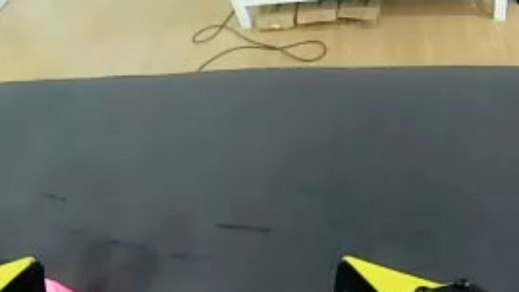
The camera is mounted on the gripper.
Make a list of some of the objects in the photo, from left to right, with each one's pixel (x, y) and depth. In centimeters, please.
1. cardboard box: [280, 16], 164.5 cm
2. cardboard box: [325, 10], 153.8 cm

